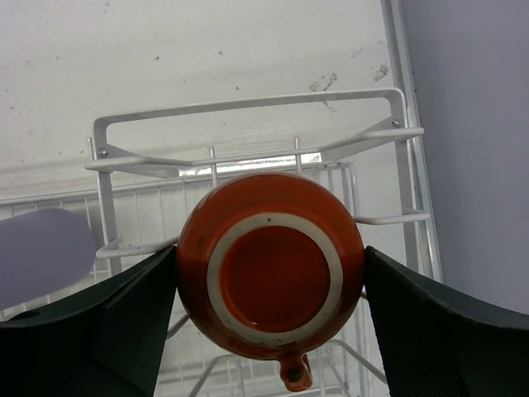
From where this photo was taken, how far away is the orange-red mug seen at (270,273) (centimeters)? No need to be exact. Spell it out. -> twelve centimetres
